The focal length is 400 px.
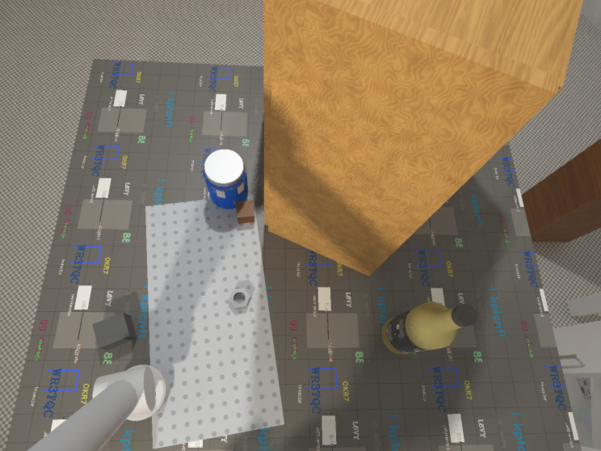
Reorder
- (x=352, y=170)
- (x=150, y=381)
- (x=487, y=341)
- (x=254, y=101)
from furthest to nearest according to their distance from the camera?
(x=254, y=101) → (x=487, y=341) → (x=150, y=381) → (x=352, y=170)

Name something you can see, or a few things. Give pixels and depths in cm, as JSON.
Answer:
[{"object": "block", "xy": [245, 212], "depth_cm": 87.5}, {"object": "nut", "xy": [233, 296], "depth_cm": 82.7}, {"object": "jar", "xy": [225, 178], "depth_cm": 80.1}, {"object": "bottle", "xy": [426, 327], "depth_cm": 64.4}]

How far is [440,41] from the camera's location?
32.5cm

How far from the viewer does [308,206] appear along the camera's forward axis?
697 millimetres

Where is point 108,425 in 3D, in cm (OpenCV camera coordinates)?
(-24.2, 25.2, 50.5)

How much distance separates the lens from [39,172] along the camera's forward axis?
72.10 inches

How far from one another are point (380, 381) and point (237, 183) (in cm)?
49.3

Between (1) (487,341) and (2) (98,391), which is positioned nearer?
(2) (98,391)

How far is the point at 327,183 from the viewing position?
23.54 inches

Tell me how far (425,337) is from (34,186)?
1.864 metres

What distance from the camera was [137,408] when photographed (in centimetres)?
64.0

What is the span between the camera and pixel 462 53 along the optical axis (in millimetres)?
323

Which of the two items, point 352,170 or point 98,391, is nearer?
point 352,170

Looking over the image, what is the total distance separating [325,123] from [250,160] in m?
0.517

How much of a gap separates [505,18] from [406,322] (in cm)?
49.6

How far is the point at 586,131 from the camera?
85.61 inches

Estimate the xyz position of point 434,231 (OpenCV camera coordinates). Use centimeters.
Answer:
(31.4, 1.4, 93.7)

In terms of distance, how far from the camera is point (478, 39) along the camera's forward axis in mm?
330
